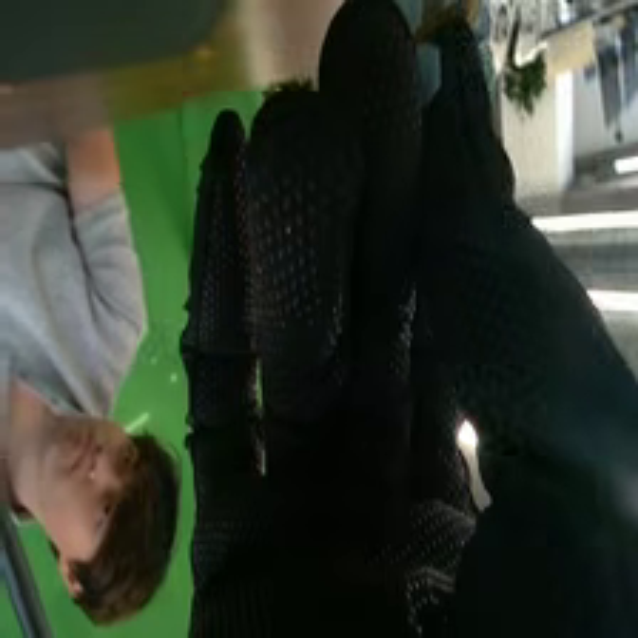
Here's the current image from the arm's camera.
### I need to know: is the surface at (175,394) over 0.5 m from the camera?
yep

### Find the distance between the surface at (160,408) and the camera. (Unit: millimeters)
1011 mm

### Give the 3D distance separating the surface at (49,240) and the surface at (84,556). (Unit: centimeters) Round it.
34 cm

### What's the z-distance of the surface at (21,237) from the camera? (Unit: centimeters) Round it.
58 cm

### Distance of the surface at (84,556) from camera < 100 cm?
yep

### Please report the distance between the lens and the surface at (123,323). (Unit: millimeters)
679 mm

